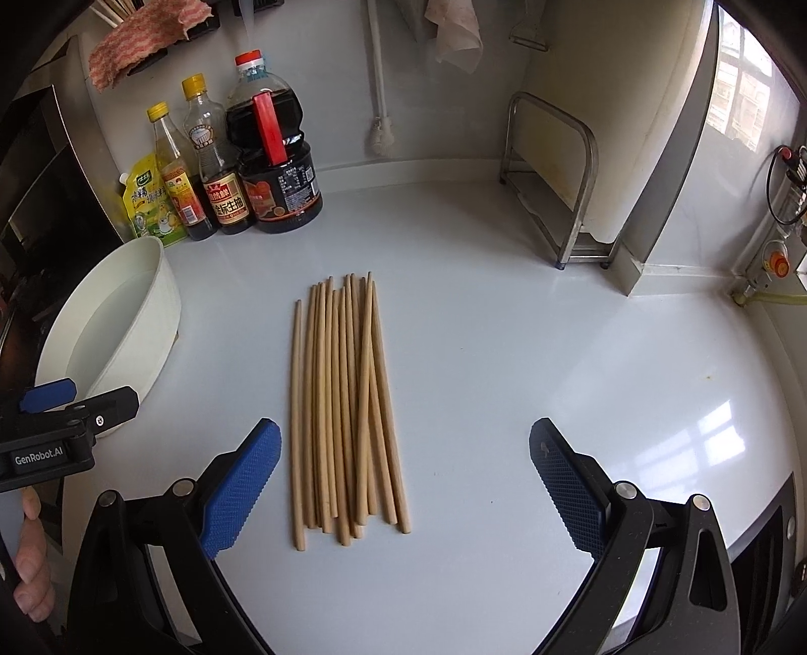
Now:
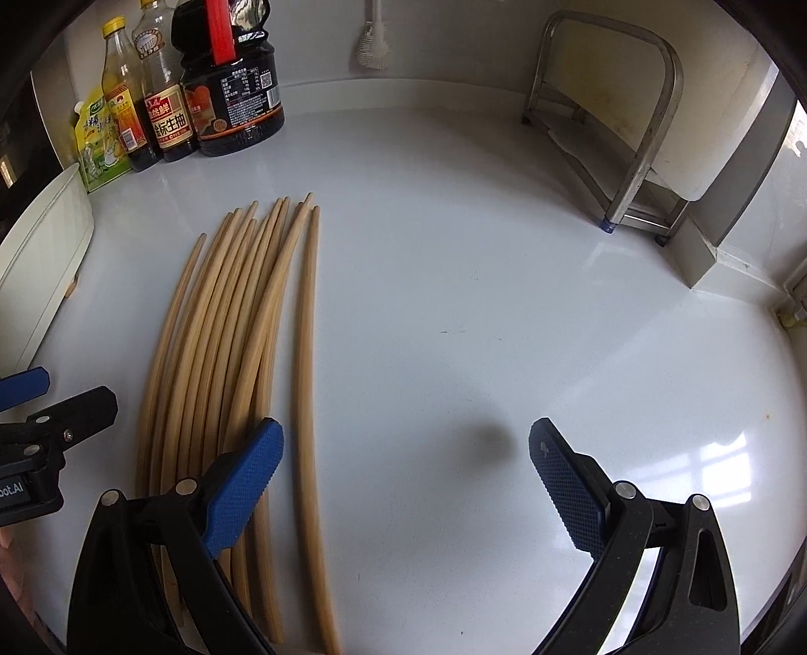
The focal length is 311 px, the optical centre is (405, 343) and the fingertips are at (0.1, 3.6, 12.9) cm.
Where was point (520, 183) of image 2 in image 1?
[498, 242]
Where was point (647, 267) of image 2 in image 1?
[594, 287]
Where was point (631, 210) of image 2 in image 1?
[576, 251]
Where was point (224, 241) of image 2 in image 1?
[321, 308]
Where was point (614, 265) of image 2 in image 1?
[570, 291]
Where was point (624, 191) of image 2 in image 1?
[566, 242]
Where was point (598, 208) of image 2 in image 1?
[553, 253]
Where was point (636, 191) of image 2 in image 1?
[575, 240]
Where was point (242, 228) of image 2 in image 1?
[329, 297]
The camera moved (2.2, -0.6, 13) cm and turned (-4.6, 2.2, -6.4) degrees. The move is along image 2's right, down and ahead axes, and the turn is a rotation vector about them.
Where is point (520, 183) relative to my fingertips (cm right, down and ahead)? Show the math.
In image 1: (498, 242)
Lens distortion: too large to triangulate
Estimated depth ~ 21.2 cm
Right of the camera ~ 9.2 cm
Down from the camera ~ -12.8 cm
Offset = (right, down, depth) - fingertips = (9.2, -12.8, 21.2) - (0.1, 3.6, 12.9) = (9.1, -16.4, 8.3) cm
If I closed now, would that point be between the fingertips? no
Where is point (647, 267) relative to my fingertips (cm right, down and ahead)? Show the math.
In image 1: (594, 287)
Lens distortion: too large to triangulate
Estimated depth ~ 17.8 cm
Right of the camera ~ 18.4 cm
Down from the camera ~ -5.8 cm
Offset = (right, down, depth) - fingertips = (18.4, -5.8, 17.8) - (0.1, 3.6, 12.9) = (18.3, -9.4, 4.9) cm
If I closed now, would that point be between the fingertips? no
